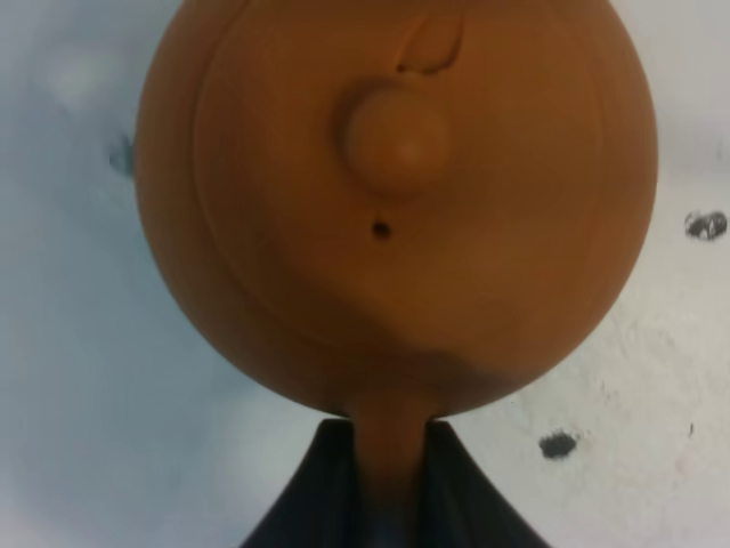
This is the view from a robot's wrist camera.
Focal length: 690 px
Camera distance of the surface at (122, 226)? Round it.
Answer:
about 0.19 m
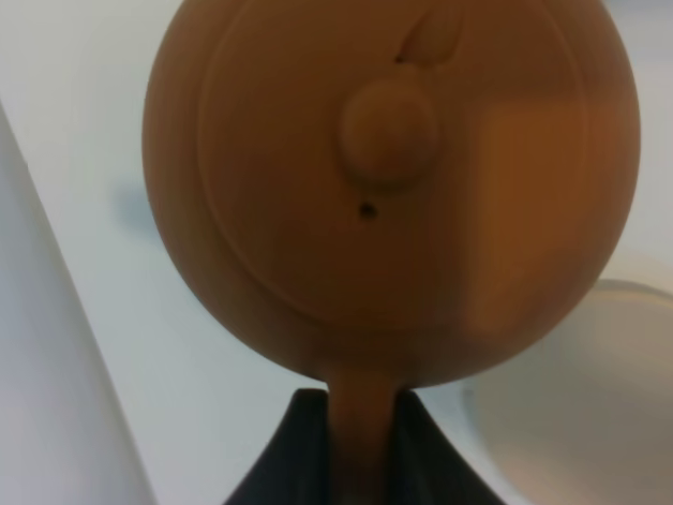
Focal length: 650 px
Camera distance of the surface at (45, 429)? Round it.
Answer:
about 0.39 m
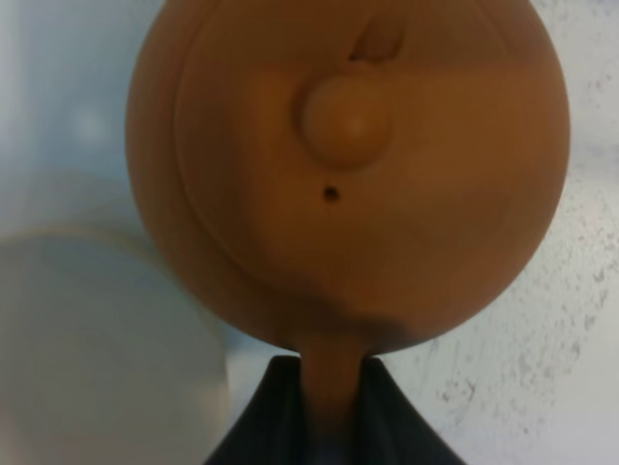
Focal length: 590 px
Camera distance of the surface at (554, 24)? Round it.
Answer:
about 0.17 m
